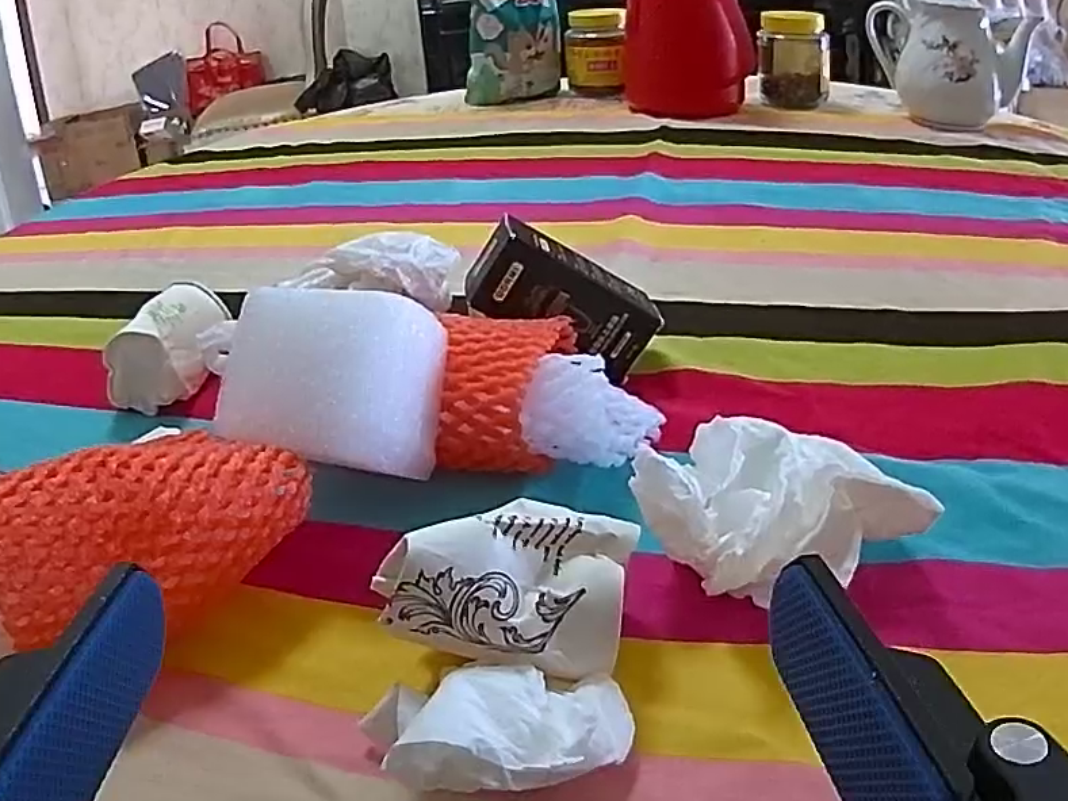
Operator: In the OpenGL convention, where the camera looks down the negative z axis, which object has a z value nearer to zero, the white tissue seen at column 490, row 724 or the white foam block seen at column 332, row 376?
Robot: the white tissue
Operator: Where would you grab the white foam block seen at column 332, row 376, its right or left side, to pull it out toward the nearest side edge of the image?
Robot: left
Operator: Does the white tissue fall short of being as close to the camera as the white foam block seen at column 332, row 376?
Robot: no
